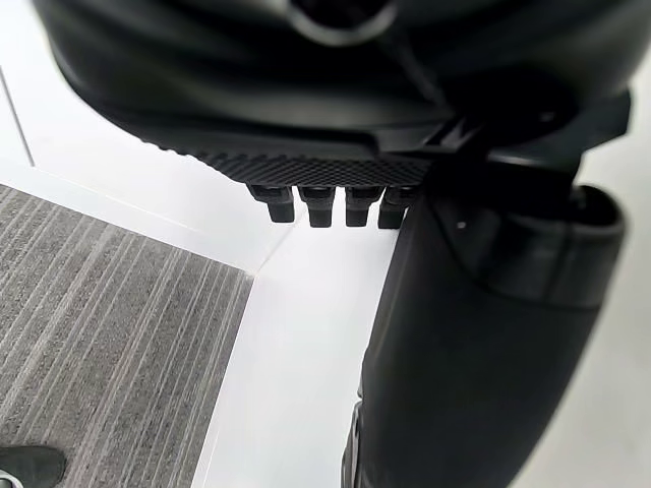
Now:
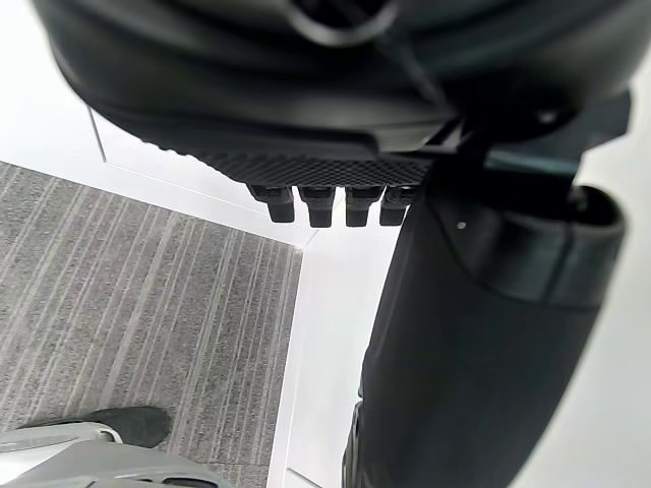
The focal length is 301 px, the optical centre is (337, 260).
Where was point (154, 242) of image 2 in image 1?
[80, 256]
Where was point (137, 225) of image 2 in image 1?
[65, 236]
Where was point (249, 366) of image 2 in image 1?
[172, 404]
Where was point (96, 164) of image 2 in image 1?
[24, 168]
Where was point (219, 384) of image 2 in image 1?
[132, 424]
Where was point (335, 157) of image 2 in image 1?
on the gripper
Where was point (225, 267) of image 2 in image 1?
[160, 290]
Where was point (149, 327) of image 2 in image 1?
[57, 353]
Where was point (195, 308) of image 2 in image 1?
[117, 334]
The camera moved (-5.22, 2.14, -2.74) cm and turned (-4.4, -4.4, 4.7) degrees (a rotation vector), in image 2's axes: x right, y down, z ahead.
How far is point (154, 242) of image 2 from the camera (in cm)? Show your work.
Match in image 1: (80, 256)
Lens distortion: small
With the camera's turn undone = (80, 256) rotated by (4.4, 4.4, -4.7) degrees = (117, 253)
Disparity in x = 117 - 154 = -37 px
Pixels from centre = 117 - 337 = -220 px
Depth = (focal length * move right - pixels from centre * move ahead) / disparity = (301 * (-5.22) - (-220) * (-2.74)) / (-37) = (-1571.22 - 602.8) / (-37) = -2174.02 / (-37) = 58.8 cm
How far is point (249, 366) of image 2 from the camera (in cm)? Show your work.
Match in image 1: (172, 404)
Lens distortion: small
With the camera's turn undone = (172, 404) rotated by (4.4, 4.4, -4.7) degrees = (216, 383)
Disparity in x = 216 - 249 = -33 px
Pixels from centre = 216 - 337 = -121 px
Depth = (focal length * move right - pixels from centre * move ahead) / disparity = (301 * (-5.22) - (-121) * (-2.74)) / (-33) = (-1571.22 - 331.54) / (-33) = -1902.76 / (-33) = 57.7 cm
